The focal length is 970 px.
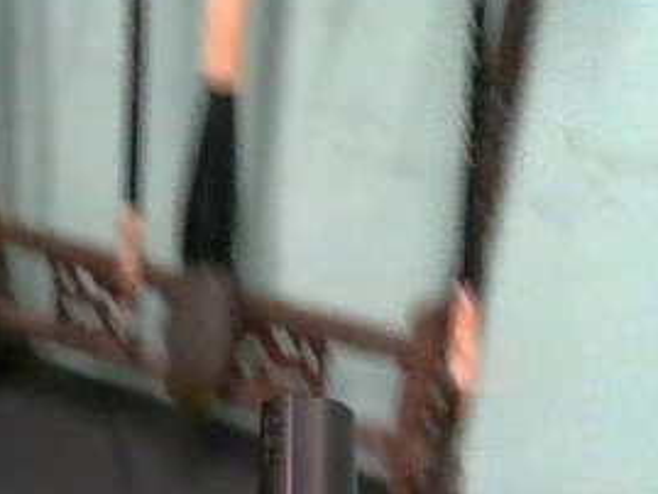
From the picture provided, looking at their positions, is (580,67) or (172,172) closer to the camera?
(580,67)

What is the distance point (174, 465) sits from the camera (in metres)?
0.458

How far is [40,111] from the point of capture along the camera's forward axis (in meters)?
0.490

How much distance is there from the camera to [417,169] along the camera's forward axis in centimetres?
41.2

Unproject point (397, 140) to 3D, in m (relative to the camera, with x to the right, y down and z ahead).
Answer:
(0.028, -0.045, 0.412)

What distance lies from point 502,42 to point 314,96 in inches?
4.55

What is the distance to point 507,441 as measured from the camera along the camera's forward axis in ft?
1.428

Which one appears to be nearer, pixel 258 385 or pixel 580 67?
pixel 580 67

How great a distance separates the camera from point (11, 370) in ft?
1.682

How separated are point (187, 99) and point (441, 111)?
0.122 meters

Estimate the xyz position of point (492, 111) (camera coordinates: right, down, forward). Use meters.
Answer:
(0.055, -0.046, 0.331)

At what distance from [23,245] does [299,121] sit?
0.142 metres

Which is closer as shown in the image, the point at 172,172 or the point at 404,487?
the point at 404,487

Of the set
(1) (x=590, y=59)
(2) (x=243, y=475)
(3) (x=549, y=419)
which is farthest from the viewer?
(2) (x=243, y=475)

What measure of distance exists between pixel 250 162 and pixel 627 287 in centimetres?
17.2

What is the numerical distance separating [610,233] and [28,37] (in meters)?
0.295

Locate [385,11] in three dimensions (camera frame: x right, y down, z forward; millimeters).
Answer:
(22, -96, 397)

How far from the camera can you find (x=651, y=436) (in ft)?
1.336

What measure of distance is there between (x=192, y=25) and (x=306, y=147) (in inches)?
3.03

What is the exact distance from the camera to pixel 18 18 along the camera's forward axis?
0.477 meters

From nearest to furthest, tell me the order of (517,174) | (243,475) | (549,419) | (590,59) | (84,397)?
(590,59)
(517,174)
(549,419)
(243,475)
(84,397)

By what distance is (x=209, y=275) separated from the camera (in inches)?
14.82

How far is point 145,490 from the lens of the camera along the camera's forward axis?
43.9 centimetres
